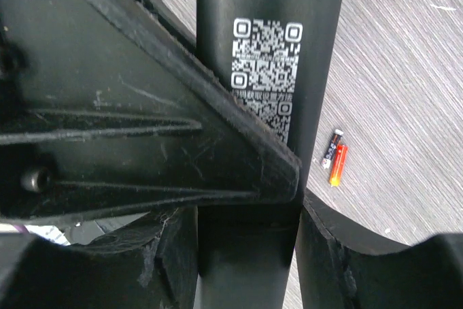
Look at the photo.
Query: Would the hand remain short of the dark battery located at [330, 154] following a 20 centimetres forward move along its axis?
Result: No.
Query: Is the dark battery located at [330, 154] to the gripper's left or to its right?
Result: Right.
